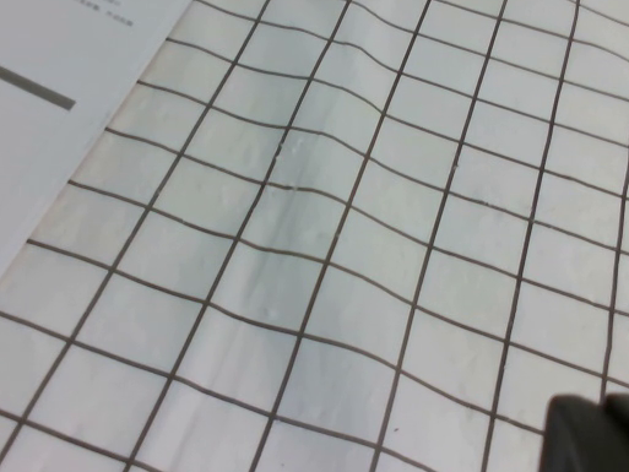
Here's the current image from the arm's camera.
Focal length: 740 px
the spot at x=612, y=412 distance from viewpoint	0.11 metres
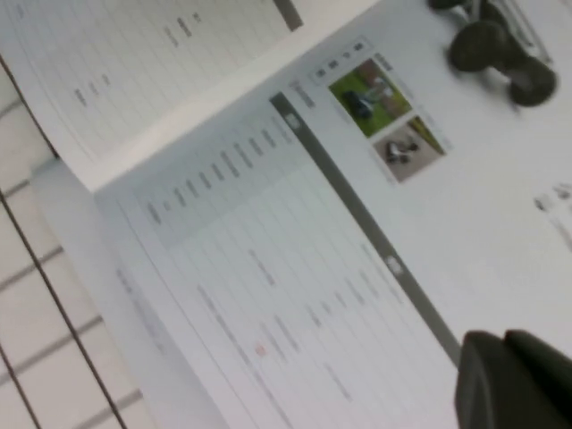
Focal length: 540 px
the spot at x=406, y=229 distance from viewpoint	0.27 metres
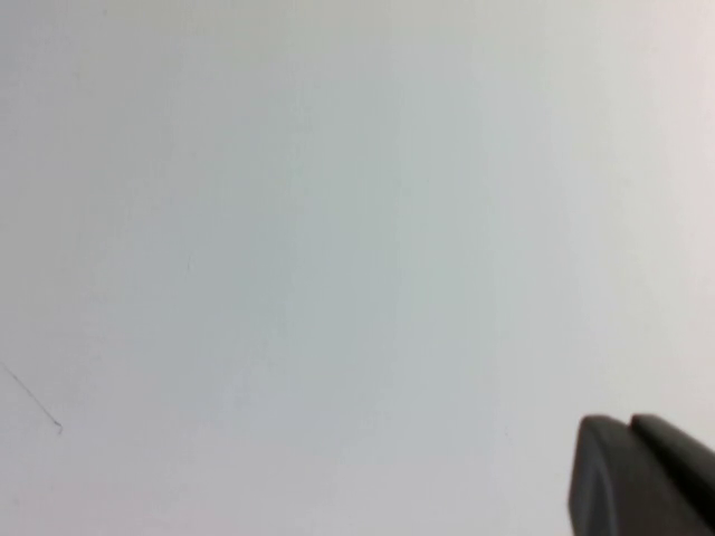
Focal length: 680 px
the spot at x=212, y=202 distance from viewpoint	0.41 metres
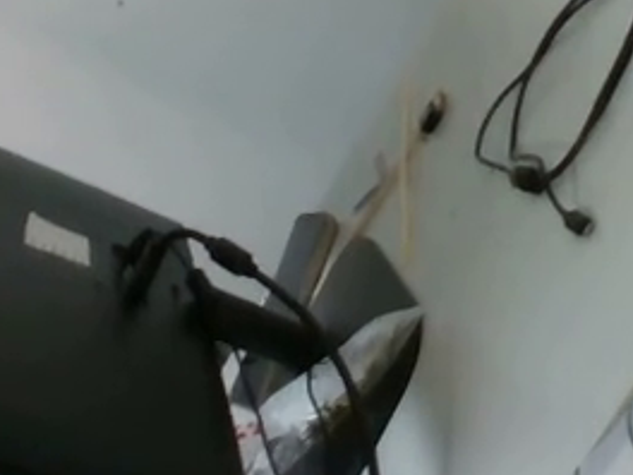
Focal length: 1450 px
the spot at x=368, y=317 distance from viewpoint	0.99 metres
